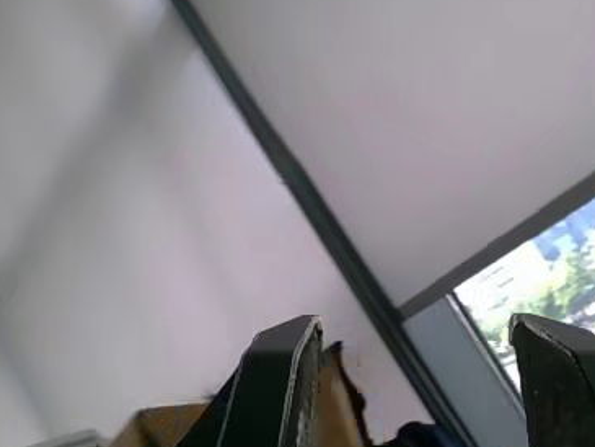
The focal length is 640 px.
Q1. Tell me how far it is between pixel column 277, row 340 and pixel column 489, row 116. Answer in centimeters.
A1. 85.9 centimeters

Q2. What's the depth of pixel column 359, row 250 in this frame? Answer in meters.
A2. The camera is 1.061 meters from pixel column 359, row 250.

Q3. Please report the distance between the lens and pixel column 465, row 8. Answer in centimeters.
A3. About 88.2 centimeters.

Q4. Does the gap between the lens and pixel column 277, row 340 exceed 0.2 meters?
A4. no

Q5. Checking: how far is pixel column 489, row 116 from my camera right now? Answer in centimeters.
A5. Somewhere near 88.6 centimeters.

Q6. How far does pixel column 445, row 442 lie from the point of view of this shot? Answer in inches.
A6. Approximately 35.9 inches.

